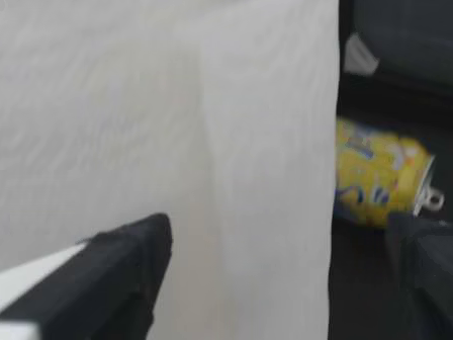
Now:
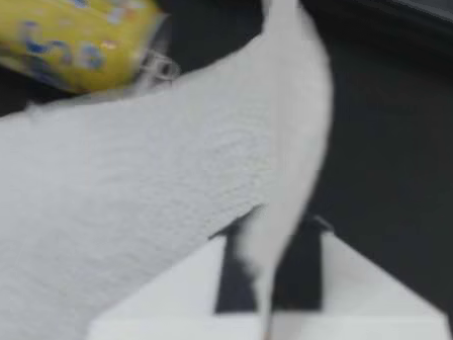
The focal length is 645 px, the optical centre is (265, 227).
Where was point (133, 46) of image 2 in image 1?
[413, 184]
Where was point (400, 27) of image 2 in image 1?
out of view
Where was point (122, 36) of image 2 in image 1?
[403, 178]
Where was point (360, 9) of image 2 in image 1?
out of view
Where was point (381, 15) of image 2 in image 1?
out of view
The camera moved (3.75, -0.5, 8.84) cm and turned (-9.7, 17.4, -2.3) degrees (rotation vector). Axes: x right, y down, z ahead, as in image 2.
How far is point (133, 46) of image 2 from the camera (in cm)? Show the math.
Same point in image 1: (413, 184)
Lens distortion: small
Without the rotation = (413, 184) rotated by (9.7, -17.4, 2.3) degrees = (219, 76)
Parallax in x = 219 - 133 = 86 px
Pixels from centre = 219 - 265 = -46 px
Depth = (focal length × move right - pixels from centre × move ahead) / parallax = (645 × 3.75 - (-46) × 8.84) / 86 = (2418.75 - (-406.64)) / 86 = 2825.39 / 86 = 32.9 cm
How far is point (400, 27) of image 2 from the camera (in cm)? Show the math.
Same point in image 1: out of view, so can't triangulate
Depth by eye ≈ 49.7 cm
